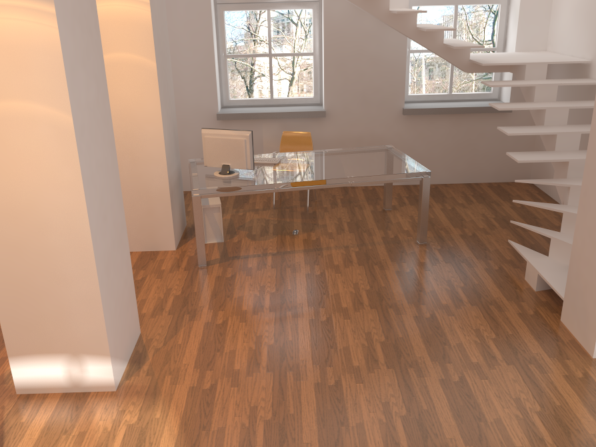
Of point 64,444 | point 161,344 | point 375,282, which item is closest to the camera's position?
point 64,444

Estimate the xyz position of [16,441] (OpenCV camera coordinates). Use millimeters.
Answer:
(-1599, 1237, 3352)

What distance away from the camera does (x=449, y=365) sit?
395cm

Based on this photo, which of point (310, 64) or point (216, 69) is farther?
point (310, 64)

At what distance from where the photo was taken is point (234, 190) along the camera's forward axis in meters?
5.27

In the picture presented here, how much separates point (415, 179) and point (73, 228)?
3307mm

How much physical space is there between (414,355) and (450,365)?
25cm

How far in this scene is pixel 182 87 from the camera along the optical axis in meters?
7.16

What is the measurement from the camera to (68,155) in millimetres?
3207

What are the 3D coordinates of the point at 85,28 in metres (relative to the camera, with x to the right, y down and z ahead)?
(-1.22, -1.12, 3.38)

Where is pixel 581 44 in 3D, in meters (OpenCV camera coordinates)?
(3.00, -1.89, 6.25)

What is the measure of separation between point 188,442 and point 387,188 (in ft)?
13.4

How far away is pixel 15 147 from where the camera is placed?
125 inches

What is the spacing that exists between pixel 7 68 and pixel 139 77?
2.26 metres

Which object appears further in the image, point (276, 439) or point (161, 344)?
point (161, 344)

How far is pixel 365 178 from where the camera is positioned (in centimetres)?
548

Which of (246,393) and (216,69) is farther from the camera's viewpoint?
(216,69)

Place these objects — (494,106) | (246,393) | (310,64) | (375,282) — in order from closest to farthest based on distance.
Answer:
(246,393) < (375,282) < (494,106) < (310,64)

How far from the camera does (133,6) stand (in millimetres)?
5022

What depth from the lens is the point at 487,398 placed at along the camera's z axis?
362cm

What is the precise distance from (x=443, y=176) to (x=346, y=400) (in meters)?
4.63

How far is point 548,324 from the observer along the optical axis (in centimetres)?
441

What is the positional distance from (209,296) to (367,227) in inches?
82.9
